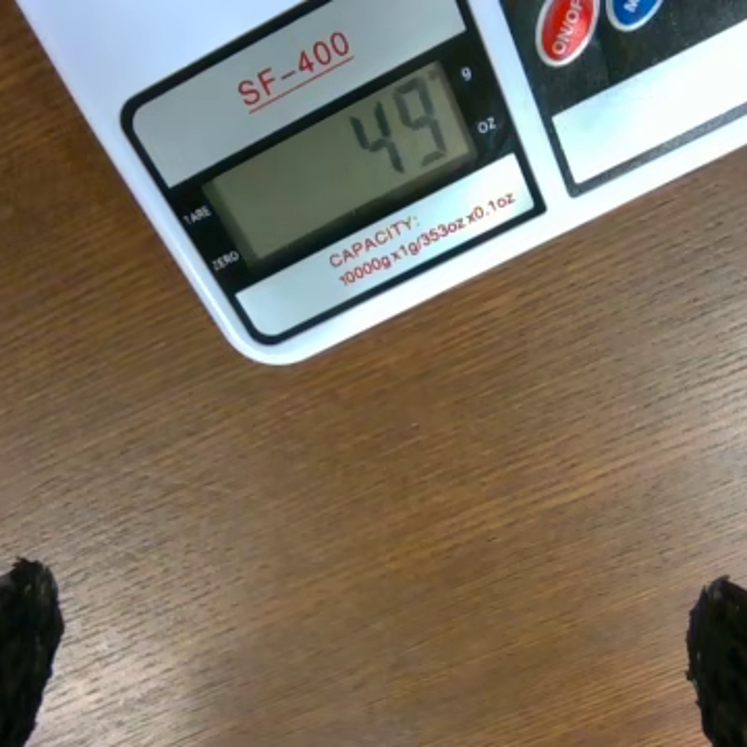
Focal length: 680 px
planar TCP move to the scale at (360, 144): Left: 0.5 cm and up: 5.5 cm
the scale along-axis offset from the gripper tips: 6.9 cm
